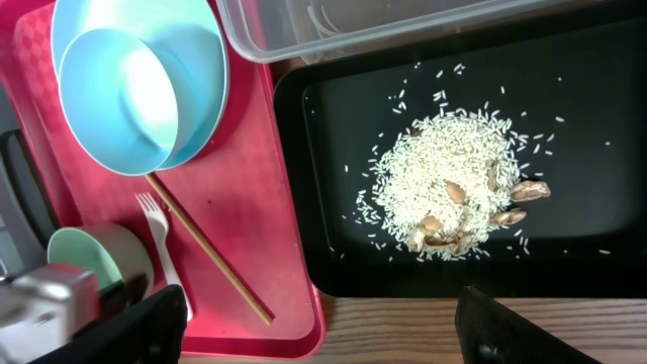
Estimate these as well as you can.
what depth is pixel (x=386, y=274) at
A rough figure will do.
Depth: 29 centimetres.
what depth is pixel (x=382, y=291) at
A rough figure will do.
Depth: 28 centimetres.
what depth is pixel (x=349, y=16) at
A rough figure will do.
Depth: 25 centimetres.
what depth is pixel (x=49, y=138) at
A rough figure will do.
Depth: 36 centimetres.
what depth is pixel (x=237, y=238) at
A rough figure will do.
Depth: 33 centimetres.
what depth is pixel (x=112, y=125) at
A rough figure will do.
Depth: 31 centimetres.
